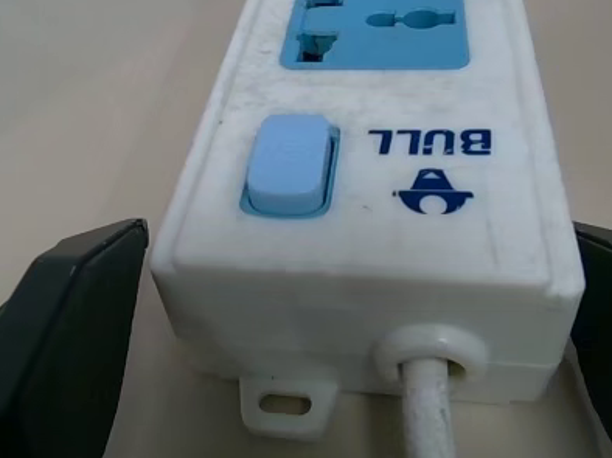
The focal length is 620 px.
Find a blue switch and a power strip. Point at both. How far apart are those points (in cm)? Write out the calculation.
Blue switch: at (291, 165), depth ≈ 8.5 cm
Power strip: at (367, 221), depth ≈ 8.1 cm
Difference across the image ≈ 1.3 cm
Depth difference = 8.5 - 8.1 = 0.4 cm
Distance = √(difference across the image² + depth difference²) = √(1.3² + 0.4²) = 1.4 cm
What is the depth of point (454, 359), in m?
0.081
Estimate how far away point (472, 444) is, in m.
0.095
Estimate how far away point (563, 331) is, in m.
0.077
